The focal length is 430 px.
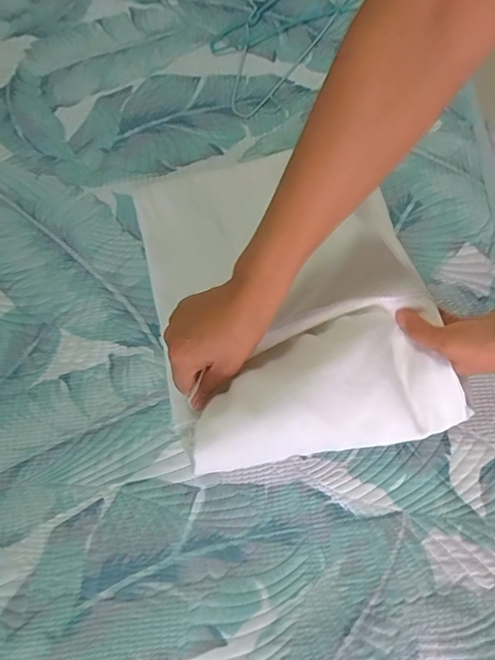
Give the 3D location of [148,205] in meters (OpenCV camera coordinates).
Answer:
(-0.120, -0.152, 0.524)

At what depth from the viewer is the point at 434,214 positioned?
21.86 inches

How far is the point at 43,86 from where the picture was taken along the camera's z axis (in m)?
0.625

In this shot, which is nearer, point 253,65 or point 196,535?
point 196,535

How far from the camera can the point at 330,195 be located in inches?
11.88

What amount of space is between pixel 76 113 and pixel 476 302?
23.28 inches

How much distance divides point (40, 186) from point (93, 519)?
1.383 ft

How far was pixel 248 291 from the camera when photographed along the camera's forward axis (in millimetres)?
339

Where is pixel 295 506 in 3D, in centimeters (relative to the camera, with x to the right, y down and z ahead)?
(4.8, 17.8, 43.6)

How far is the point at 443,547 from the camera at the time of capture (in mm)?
420

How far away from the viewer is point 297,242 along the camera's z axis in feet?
1.036

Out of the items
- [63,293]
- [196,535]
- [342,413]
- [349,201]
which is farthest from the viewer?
[63,293]

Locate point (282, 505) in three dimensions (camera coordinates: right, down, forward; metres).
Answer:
(0.036, 0.178, 0.437)

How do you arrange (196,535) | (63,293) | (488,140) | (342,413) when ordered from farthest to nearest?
(488,140), (63,293), (196,535), (342,413)

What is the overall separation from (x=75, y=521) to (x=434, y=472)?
37.0 centimetres

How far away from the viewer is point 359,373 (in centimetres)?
35.8

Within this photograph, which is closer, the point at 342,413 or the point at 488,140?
the point at 342,413

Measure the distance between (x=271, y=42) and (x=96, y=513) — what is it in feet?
2.216

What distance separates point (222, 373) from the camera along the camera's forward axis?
1.213 ft

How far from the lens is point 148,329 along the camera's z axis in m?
0.501

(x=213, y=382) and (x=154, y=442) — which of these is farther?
(x=154, y=442)

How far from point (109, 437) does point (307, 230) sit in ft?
1.009

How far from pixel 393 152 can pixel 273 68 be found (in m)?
0.435
